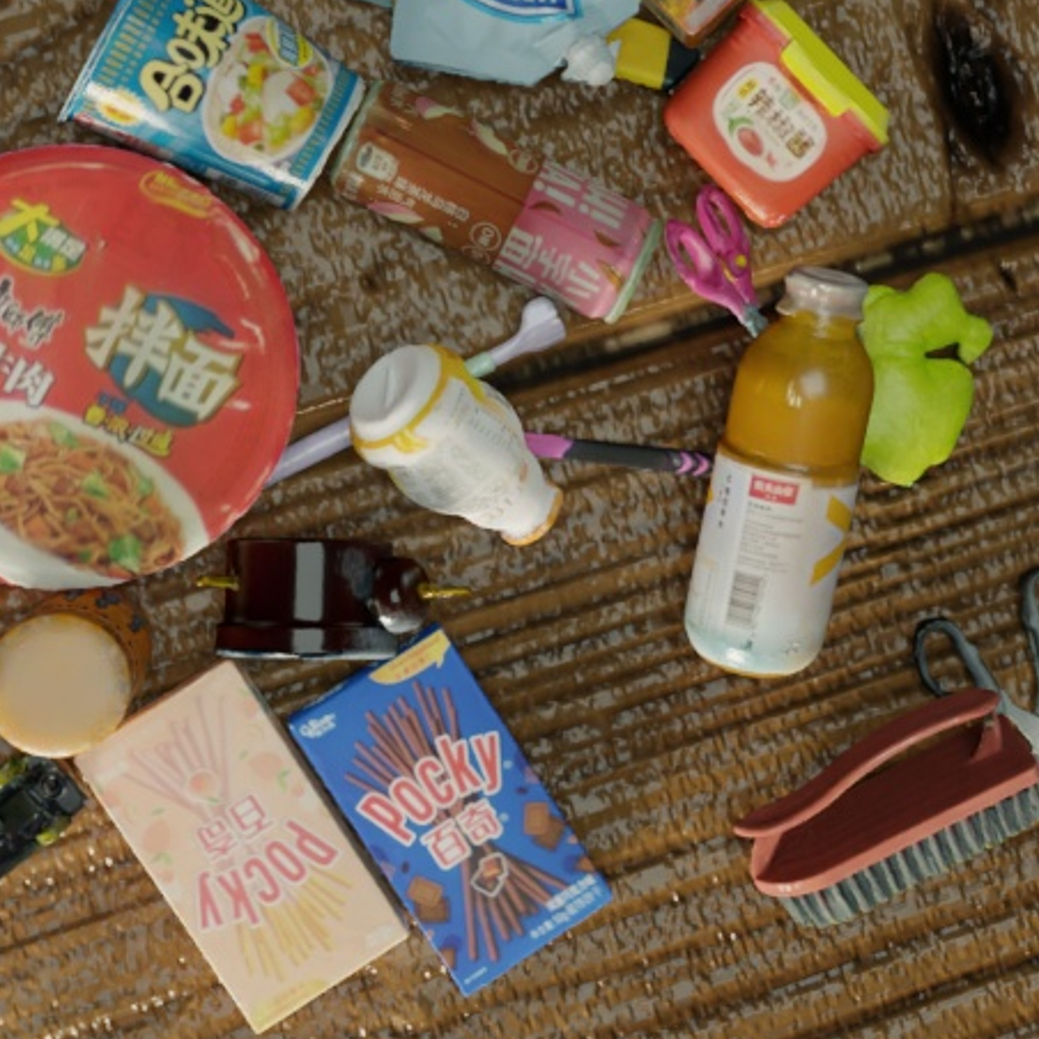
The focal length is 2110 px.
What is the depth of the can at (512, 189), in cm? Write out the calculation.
Opposite edges: (353, 132), (642, 275)
Real size parallel to the image plane ≈ 14.9 cm
Apparent size = √((642 - 353)² + (275 - 132)²) = 322 px
Depth = focal length × real size / apparent size = 2110 × 14.9 / 322 = 97.6 cm
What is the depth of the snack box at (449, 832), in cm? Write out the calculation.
Opposite edges: (357, 674), (539, 950)
Real size parallel to the image plane ≈ 15.6 cm
Apparent size = √((539 - 357)² + (950 - 674)²) = 331 px
Depth = focal length × real size / apparent size = 2110 × 15.6 / 331 = 99.4 cm
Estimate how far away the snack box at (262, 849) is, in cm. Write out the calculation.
Opposite edges: (151, 706), (333, 986)
Real size parallel to the image plane ≈ 15.5 cm
Apparent size = √((333 - 151)² + (986 - 706)²) = 334 px
Depth = focal length × real size / apparent size = 2110 × 15.5 / 334 = 97.9 cm
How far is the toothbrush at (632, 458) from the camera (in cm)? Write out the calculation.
Opposite edges: (525, 443), (713, 466)
Real size parallel to the image plane ≈ 9.1 cm
Apparent size = √((713 - 525)² + (466 - 443)²) = 189 px
Depth = focal length × real size / apparent size = 2110 × 9.1 / 189 = 101.6 cm
